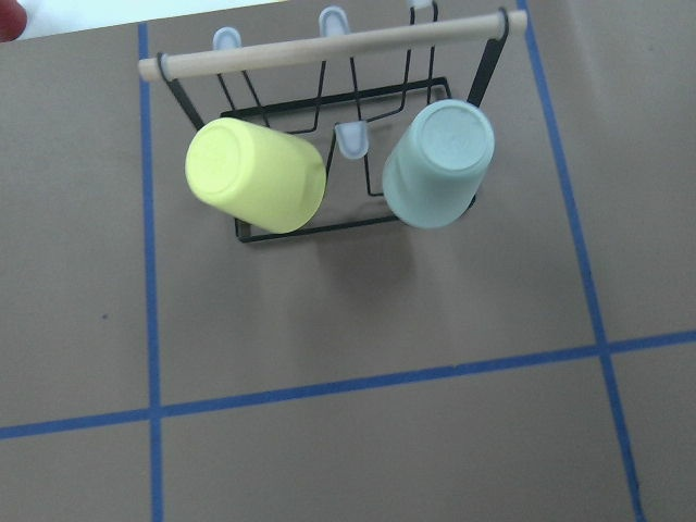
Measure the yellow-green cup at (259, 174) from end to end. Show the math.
Real size ~ 10.3 cm
Opposite edges: (189, 146), (321, 199)
Apparent size = sqrt((321 - 189)**2 + (199 - 146)**2) = 142 px
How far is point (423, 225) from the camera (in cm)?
40.0
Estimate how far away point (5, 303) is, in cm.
47.7
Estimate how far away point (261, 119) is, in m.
0.511
